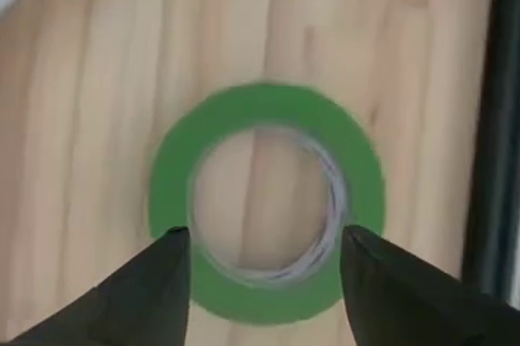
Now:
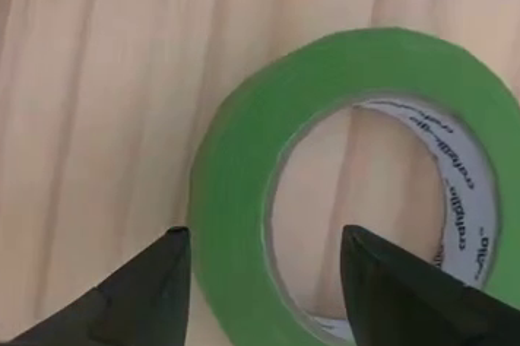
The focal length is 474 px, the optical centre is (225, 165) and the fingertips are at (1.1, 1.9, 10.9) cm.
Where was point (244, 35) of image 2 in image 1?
[177, 94]
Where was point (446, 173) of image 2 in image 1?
[325, 169]
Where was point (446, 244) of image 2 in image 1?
[328, 215]
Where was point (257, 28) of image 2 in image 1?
[185, 88]
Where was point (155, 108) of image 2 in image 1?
[123, 145]
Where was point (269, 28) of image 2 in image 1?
[193, 87]
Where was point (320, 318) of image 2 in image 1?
[239, 268]
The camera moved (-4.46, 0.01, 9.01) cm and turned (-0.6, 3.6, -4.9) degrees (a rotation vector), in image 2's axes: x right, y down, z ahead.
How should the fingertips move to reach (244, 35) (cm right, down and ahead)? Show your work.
Match in image 1: (177, 94)
Lens distortion: small
Corrected for the turn = (177, 94) rotated by (0.6, -3.6, 4.9) degrees = (153, 83)
Parallax in x = 153 - 244 = -91 px
Pixels from centre = 153 - 225 = -72 px
Depth = (focal length × move right - pixels from centre × move ahead) / parallax = (474 × (-4.46) - (-72) × 9.01) / (-91) = (-2114.04 - (-648.72)) / (-91) = -1465.32 / (-91) = 16.1 cm
Right of the camera = (x - centre x) × depth / focal length = (244 - 225) × 16.1 / 474 = 0.6 cm
Down from the camera = (y - centre y) × depth / focal length = (35 - 165) × 16.1 / 474 = -4.4 cm
From the fingertips = (right, down, depth) - fingertips = (0.6, -4.4, 16.1) - (1.1, 1.9, 10.9) = (-0.5, -6.3, 5.2) cm
Would closing now pinch that exact spot? no
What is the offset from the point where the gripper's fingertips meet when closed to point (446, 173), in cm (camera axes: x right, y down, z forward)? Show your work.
Match in image 1: (325, 169)
Lens distortion: small
Corrected for the turn = (325, 169) rotated by (0.6, -3.6, 4.9) degrees = (294, 171)
Parallax in x = 294 - 446 = -152 px
Pixels from centre = 294 - 225 = 69 px
Depth = (focal length × move right - pixels from centre × move ahead) / parallax = (474 × (-4.46) - 69 × 9.01) / (-152) = (-2114.04 - 621.69) / (-152) = -2735.73 / (-152) = 18.0 cm
Right of the camera = (x - centre x) × depth / focal length = (446 - 225) × 18.0 / 474 = 8.4 cm
Down from the camera = (y - centre y) × depth / focal length = (173 - 165) × 18.0 / 474 = 0.3 cm
From the fingertips = (right, down, depth) - fingertips = (8.4, 0.3, 18.0) - (1.1, 1.9, 10.9) = (7.3, -1.6, 7.1) cm
Would closing now pinch that exact spot? no
